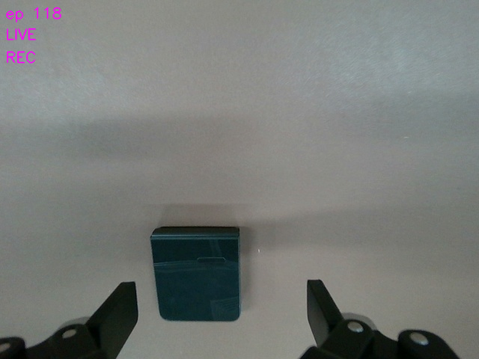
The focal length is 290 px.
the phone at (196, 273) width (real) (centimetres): 7
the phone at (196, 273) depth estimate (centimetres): 23
